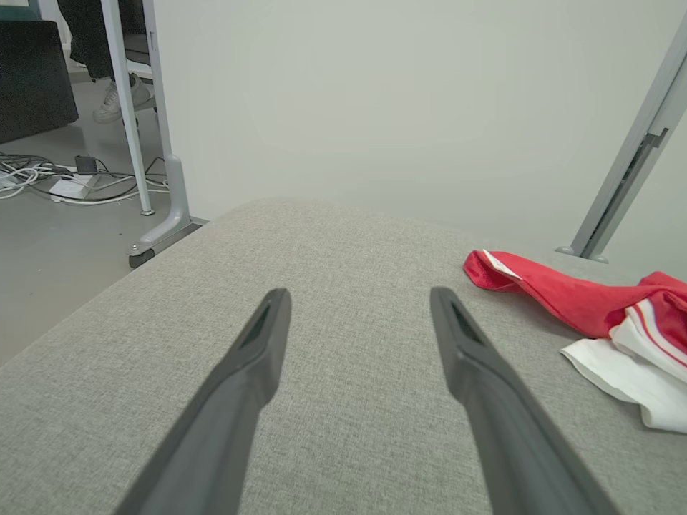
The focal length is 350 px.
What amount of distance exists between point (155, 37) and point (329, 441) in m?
0.886

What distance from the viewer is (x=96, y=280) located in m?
0.943

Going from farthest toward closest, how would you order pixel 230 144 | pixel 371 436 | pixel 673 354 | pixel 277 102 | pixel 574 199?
1. pixel 230 144
2. pixel 277 102
3. pixel 574 199
4. pixel 673 354
5. pixel 371 436

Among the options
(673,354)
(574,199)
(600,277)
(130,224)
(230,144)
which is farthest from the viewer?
(130,224)

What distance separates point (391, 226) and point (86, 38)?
5.024ft

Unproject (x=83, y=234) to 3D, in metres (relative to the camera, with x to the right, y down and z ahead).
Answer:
(-0.793, -0.070, 1.110)

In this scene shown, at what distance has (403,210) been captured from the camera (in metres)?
0.790

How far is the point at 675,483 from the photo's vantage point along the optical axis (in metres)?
0.178

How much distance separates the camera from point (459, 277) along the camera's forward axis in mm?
329

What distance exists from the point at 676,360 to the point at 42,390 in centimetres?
40.3

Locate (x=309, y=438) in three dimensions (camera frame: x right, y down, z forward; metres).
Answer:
(-0.018, 0.098, 0.193)

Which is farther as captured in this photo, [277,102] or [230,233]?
[277,102]

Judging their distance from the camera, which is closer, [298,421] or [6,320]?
[298,421]

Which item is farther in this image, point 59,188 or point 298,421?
point 59,188

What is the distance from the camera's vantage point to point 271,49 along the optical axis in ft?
2.303

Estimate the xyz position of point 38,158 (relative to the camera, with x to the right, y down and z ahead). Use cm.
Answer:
(-109.9, -35.8, 129.4)

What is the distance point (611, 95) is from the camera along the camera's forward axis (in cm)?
56.5

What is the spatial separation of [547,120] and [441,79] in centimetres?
21.1

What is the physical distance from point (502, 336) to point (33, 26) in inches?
64.56

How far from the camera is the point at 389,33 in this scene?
0.626 m

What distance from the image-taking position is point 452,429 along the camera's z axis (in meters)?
0.199

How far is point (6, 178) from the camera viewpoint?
1.209 metres

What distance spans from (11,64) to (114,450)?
1.503 meters
